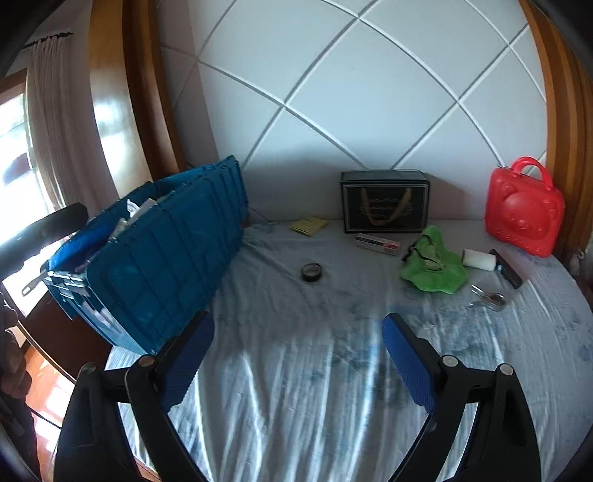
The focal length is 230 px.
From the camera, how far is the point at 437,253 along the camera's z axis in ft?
1.73

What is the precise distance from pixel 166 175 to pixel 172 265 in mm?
601

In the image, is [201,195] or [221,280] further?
[221,280]

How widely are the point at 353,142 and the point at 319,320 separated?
56.6cm

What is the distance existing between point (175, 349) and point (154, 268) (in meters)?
0.31

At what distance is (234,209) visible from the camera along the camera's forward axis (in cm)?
61.5

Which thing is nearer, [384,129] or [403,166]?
[384,129]

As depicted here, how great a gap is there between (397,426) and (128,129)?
118.7 cm

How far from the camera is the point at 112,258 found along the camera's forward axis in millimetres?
246

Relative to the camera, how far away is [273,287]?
0.58m

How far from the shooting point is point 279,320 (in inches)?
19.30

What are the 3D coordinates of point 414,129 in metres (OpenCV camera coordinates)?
(0.387, -0.399, 0.595)

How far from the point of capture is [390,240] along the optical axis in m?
0.67

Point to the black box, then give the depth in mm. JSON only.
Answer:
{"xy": [384, 202], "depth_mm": 638}

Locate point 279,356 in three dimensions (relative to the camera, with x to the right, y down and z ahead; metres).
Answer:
(-0.033, 0.206, 0.411)

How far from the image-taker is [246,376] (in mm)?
381

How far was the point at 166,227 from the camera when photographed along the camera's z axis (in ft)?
1.18

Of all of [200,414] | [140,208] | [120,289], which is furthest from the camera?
[140,208]
